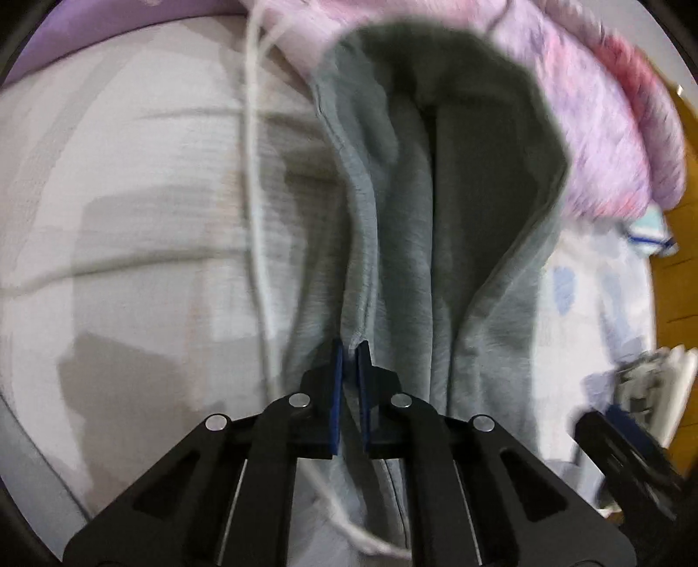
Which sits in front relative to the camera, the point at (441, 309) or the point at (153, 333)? the point at (153, 333)
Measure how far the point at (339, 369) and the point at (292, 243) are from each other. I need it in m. roughly 0.065 metres
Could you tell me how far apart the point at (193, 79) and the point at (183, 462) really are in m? roughly 0.214 metres
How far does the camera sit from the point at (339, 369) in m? roughly 0.097 metres
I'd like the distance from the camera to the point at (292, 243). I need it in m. roughly 0.128 metres
